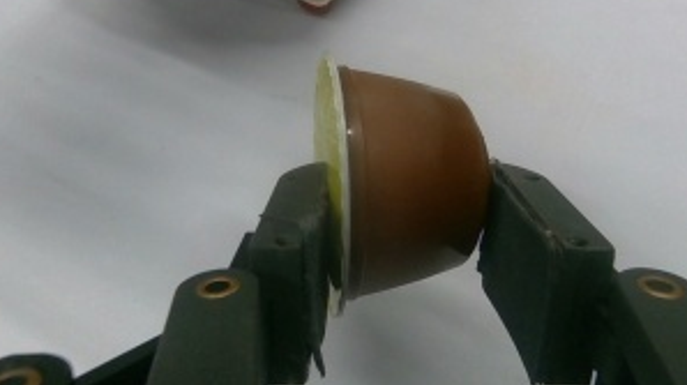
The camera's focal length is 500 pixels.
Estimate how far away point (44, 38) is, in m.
0.214
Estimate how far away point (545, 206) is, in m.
0.083
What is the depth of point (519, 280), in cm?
8.2
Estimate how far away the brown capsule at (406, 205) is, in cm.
9.4
